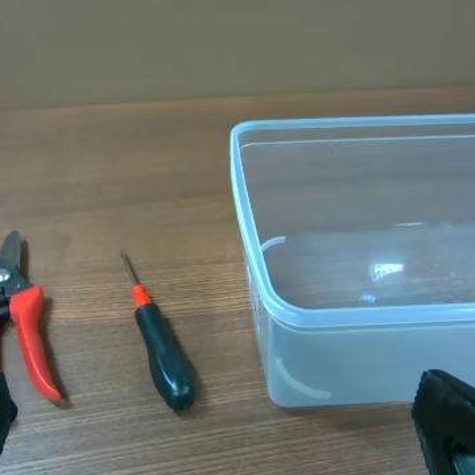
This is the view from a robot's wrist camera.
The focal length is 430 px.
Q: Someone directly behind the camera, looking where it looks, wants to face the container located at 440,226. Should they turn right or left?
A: right
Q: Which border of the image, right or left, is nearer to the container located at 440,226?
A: right
